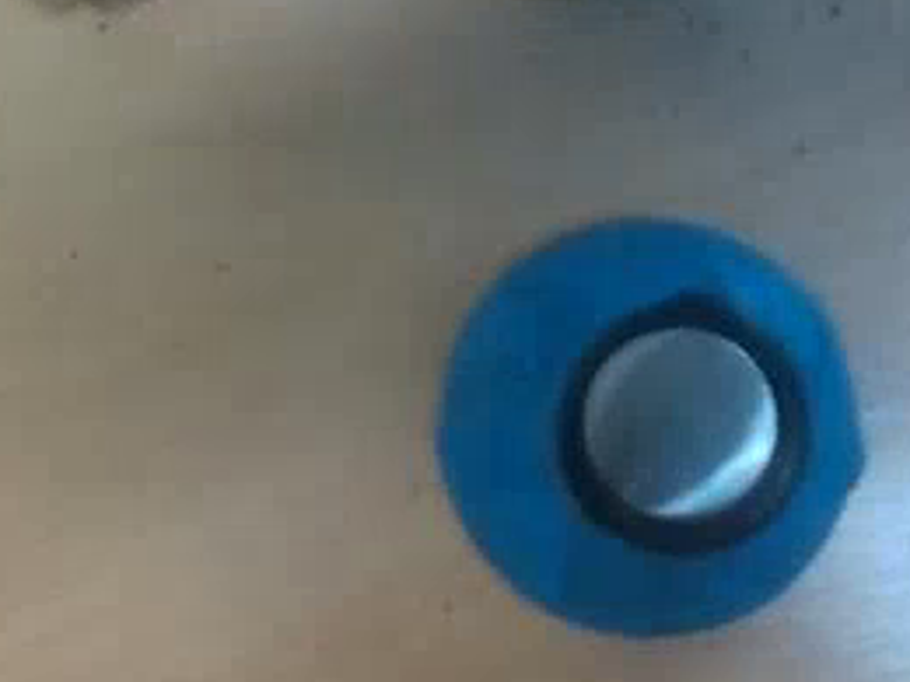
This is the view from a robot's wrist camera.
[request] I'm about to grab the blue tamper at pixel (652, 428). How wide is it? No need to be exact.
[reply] About 50 mm.
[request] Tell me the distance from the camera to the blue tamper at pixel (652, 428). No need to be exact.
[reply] About 194 mm.
